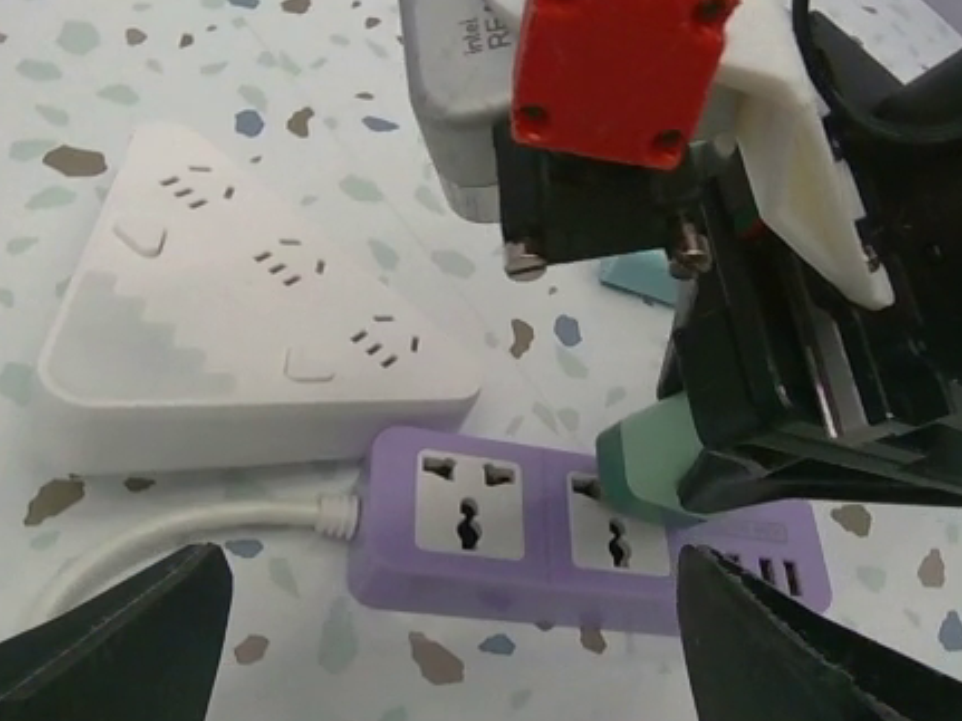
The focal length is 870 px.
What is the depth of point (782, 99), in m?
0.10
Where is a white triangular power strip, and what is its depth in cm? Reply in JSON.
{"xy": [219, 338], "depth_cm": 25.2}
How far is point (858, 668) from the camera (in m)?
0.09
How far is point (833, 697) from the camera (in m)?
0.08
